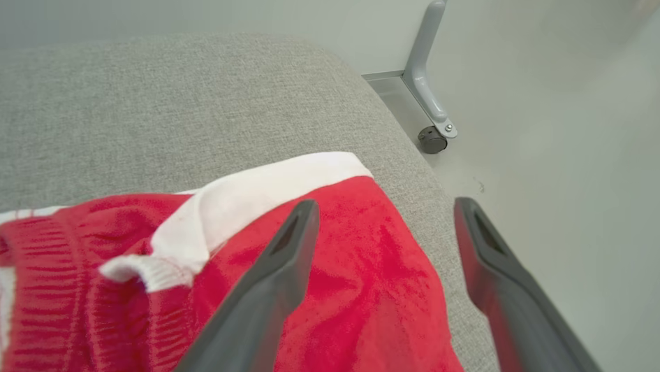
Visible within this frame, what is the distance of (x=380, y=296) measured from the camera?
5.81 inches

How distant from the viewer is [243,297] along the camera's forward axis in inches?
3.09

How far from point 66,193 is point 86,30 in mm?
427

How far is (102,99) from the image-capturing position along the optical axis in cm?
22.1

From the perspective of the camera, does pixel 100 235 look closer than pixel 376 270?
Yes

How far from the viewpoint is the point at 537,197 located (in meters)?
0.714

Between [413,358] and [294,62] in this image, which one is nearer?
[413,358]

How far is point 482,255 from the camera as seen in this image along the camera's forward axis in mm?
81

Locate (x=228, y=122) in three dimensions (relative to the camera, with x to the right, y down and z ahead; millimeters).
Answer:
(-64, -40, 227)

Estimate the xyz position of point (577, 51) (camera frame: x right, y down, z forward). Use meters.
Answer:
(0.889, -0.487, 1.123)

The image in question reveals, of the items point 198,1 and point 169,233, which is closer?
point 169,233

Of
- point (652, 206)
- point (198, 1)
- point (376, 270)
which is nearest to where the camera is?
point (376, 270)

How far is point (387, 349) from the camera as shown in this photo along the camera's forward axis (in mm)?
134

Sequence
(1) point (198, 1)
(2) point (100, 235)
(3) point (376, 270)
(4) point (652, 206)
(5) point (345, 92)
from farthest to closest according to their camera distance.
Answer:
1. (4) point (652, 206)
2. (1) point (198, 1)
3. (5) point (345, 92)
4. (3) point (376, 270)
5. (2) point (100, 235)

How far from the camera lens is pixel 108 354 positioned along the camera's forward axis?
0.111m

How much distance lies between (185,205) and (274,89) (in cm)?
14.2

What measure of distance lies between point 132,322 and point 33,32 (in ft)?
1.740

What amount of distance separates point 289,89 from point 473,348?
209 mm

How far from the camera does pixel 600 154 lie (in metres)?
0.848

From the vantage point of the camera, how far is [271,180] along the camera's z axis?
16.3cm

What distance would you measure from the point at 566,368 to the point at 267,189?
0.129m

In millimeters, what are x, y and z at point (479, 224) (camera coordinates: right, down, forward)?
(42, 11, 92)

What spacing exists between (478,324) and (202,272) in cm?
13.6
